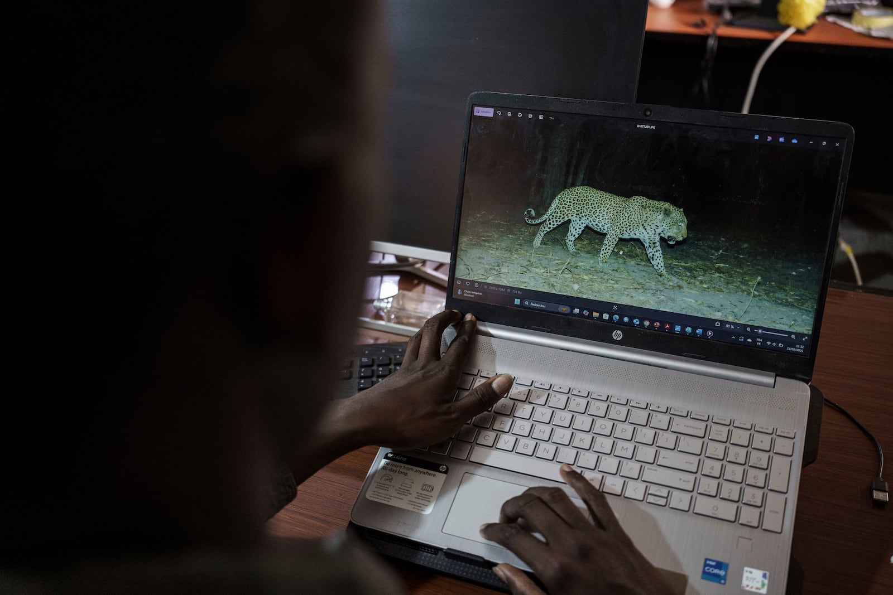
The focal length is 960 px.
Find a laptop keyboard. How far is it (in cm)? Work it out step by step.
Location: (633, 450)
Edge pixels: (459, 396), (788, 482)
Apparent size = √((788 − 459)² + (482 − 396)²) = 340 px
Physical size ≈ 29.5 cm
Depth = focal length × physical size ÷ apparent size = 960 × 29.5 ÷ 340 = 83.3 cm
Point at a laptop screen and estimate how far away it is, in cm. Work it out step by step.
Location: (649, 225)
Edge pixels: (462, 203), (831, 246)
Apparent size = √((831 − 462)² + (246 − 203)²) = 371 px
Physical size ≈ 34.4 cm
Depth = focal length × physical size ÷ apparent size = 960 × 34.4 ÷ 371 = 89.0 cm
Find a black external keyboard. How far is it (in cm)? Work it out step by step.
Location: (369, 367)
Edge pixels: (337, 393), (406, 343)
Apparent size = √((406 − 337)² + (393 − 343)²) = 85 px
Physical size ≈ 8.6 cm
Depth = focal length × physical size ÷ apparent size = 960 × 8.6 ÷ 85 = 97.1 cm
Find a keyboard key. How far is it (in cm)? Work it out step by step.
Location: (516, 463)
Edge pixels: (471, 453), (560, 474)
Apparent size = √((560 − 471)² + (474 − 453)²) = 91 px
Physical size ≈ 7.9 cm
Depth = focal length × physical size ÷ apparent size = 960 × 7.9 ÷ 91 = 83.3 cm
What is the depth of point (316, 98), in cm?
42.4
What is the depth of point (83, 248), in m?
0.423
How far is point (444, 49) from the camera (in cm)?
101.9
